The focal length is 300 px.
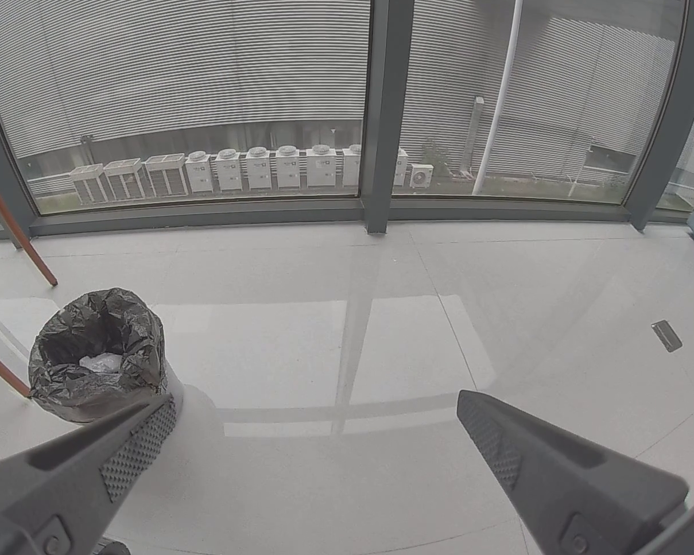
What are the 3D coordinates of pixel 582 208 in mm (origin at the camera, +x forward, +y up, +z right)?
(1157, 294, 1084)

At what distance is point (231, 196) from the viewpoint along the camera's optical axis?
3.312 ft

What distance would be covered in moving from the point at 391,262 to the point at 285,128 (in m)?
0.544

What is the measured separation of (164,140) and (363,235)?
29.75 inches

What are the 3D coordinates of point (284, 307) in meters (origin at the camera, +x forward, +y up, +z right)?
(0.745, -0.077, -0.158)

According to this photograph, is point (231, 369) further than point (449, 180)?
No

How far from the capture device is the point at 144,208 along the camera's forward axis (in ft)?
3.119

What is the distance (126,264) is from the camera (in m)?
0.806

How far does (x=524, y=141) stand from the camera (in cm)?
97.8

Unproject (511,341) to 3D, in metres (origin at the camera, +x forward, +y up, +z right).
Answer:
(0.703, -0.164, 0.413)

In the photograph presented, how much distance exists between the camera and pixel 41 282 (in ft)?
2.303

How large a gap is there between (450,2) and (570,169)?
84.8 cm

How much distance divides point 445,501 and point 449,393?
21.9 cm

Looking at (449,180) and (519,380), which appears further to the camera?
(449,180)

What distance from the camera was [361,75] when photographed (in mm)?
794

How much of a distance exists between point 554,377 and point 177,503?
84.3 centimetres

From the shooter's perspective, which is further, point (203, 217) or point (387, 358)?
point (203, 217)

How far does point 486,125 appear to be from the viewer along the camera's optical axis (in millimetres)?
929

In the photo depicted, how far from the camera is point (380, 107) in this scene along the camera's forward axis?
2.389 feet

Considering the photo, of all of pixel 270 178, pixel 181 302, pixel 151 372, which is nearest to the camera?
pixel 151 372

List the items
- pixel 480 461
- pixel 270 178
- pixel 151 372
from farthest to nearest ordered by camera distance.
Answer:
pixel 270 178
pixel 480 461
pixel 151 372

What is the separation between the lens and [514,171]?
3.482 ft

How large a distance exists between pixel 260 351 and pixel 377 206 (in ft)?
1.833
